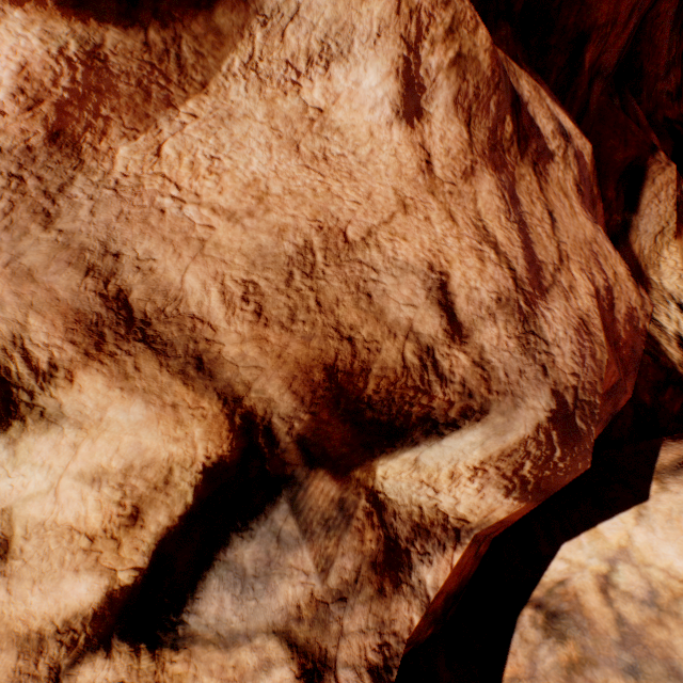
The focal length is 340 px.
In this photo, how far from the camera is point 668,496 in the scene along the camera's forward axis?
3.29 metres

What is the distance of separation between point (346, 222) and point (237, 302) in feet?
2.96

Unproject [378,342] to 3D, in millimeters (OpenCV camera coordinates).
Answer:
(209, 3, 1936)

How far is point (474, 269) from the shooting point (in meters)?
2.36

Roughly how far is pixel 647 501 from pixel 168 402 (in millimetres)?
4406

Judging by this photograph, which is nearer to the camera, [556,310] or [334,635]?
[334,635]

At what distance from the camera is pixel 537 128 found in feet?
11.8

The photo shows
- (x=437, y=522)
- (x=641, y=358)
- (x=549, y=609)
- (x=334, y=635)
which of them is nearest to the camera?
(x=334, y=635)

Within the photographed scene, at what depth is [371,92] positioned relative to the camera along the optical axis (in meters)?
2.60

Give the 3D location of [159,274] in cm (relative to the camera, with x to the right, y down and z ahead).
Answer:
(-90, -33, 170)

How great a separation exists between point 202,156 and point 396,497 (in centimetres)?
257

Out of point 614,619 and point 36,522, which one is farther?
point 614,619

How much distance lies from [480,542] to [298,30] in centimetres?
414

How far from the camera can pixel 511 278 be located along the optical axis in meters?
2.47

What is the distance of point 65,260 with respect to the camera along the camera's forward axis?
1.58 meters

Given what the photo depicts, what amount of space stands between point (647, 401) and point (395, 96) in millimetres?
5517

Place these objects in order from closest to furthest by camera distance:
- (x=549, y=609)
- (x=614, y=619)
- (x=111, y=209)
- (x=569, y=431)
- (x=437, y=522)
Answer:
(x=111, y=209) → (x=569, y=431) → (x=437, y=522) → (x=614, y=619) → (x=549, y=609)

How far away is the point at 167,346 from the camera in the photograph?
1.71 meters

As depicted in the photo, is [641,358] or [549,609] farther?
[641,358]

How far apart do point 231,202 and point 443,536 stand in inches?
103

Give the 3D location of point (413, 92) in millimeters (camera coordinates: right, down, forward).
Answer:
(578, -1998, 2738)

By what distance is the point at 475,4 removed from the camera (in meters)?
3.48

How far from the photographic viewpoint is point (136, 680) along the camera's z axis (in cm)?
175
